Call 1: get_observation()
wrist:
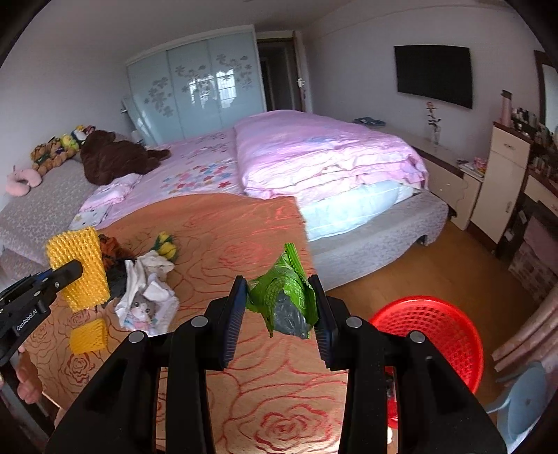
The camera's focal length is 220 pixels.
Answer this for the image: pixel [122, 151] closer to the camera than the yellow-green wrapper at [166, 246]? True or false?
False
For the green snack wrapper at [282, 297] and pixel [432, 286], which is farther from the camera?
Pixel [432, 286]
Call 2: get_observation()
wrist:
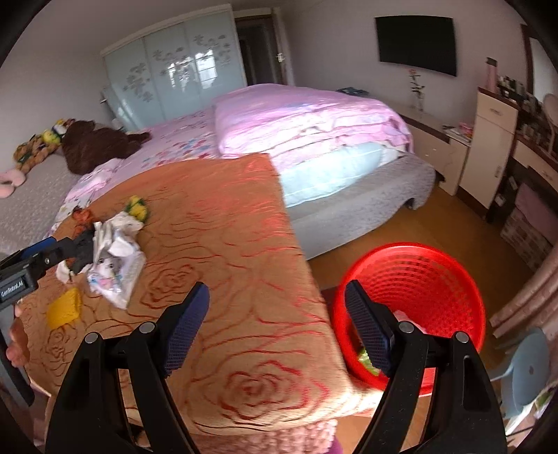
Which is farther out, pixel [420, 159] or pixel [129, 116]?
Pixel [129, 116]
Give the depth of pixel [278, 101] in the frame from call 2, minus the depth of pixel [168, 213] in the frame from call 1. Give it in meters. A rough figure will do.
0.43 m
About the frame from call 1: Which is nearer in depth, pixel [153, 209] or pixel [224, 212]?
Pixel [224, 212]
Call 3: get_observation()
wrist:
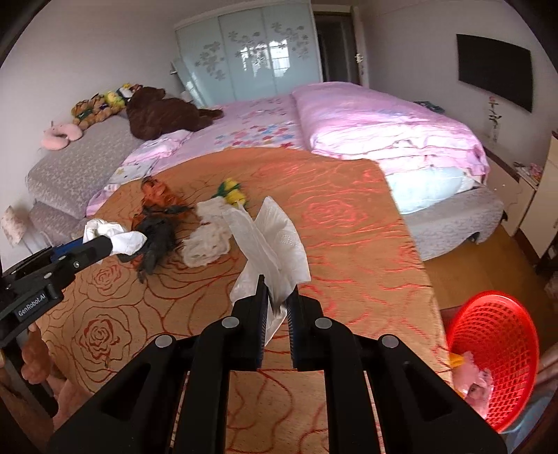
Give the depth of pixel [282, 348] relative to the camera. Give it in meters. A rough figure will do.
0.16 m
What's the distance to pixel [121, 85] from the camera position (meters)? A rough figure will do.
1.34 m
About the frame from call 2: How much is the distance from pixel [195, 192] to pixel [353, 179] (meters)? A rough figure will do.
0.70 m
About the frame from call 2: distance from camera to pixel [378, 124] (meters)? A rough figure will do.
0.79 m
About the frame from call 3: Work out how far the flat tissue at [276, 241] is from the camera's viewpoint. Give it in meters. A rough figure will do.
0.13 m
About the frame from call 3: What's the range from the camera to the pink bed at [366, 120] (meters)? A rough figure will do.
0.64 m
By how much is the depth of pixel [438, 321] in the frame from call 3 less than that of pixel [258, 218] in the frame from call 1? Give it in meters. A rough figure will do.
0.26 m
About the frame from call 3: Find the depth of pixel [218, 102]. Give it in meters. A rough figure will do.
3.14 m
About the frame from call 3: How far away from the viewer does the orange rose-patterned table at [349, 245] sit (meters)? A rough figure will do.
0.23 m
